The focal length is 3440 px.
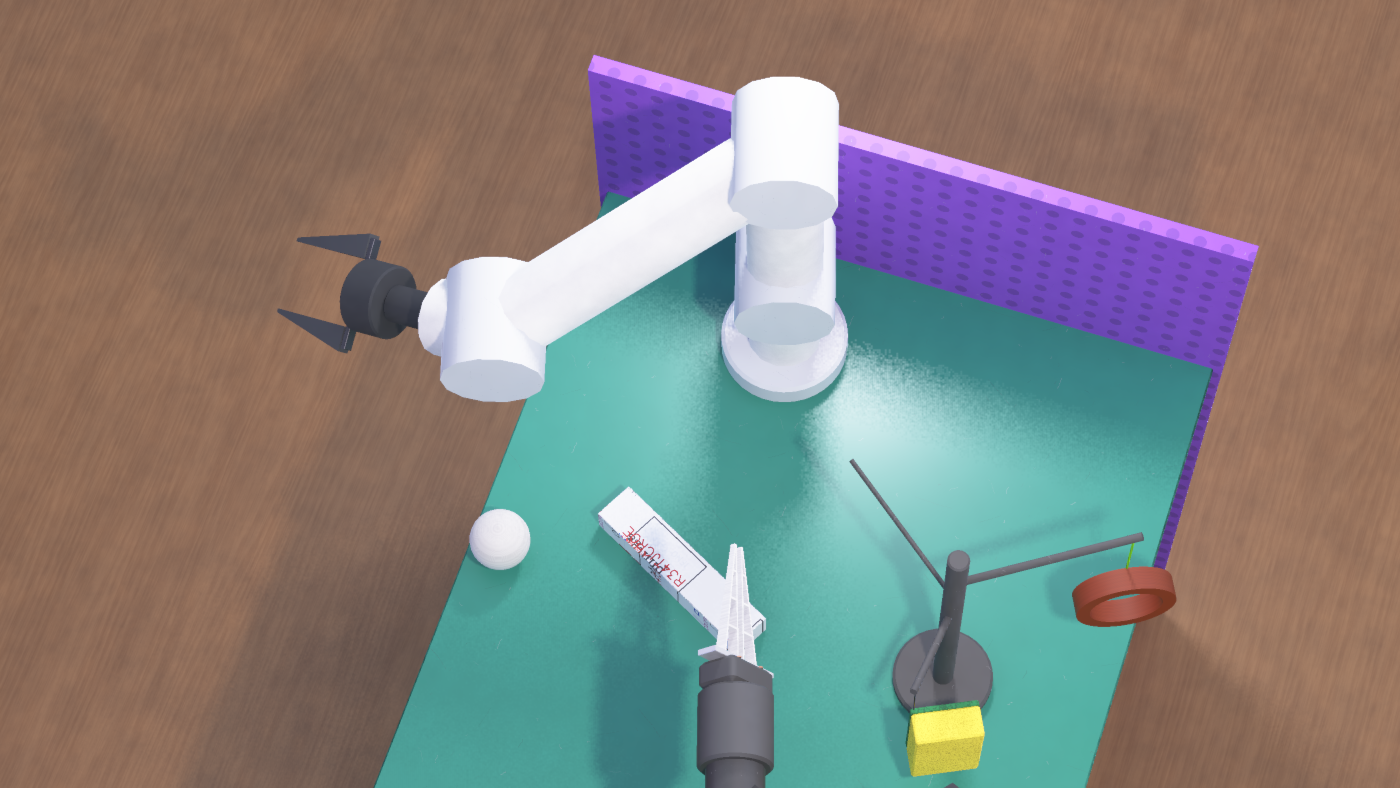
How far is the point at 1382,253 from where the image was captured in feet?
15.773

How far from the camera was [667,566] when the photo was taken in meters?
3.750

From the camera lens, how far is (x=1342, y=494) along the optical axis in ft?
15.285

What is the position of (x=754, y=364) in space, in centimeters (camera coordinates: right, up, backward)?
(6.1, 3.3, -384.8)

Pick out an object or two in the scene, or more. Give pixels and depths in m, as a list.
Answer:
- ball [499, 539]: 3.734 m

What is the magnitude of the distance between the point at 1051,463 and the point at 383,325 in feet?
2.500

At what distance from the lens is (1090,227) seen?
367.2 cm

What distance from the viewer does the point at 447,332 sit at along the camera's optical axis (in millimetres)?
3574

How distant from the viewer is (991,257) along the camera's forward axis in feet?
12.500

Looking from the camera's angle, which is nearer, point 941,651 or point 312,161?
point 941,651

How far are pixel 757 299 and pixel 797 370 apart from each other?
0.197 meters

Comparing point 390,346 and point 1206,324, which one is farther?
point 390,346

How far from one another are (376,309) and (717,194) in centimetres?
42.5

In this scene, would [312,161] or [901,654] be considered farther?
[312,161]

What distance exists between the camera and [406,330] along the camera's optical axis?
478.5 cm

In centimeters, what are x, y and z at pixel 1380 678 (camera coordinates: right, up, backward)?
(90.1, -37.7, -455.0)

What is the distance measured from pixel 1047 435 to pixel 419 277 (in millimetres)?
1267

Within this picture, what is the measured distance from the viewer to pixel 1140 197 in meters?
4.851
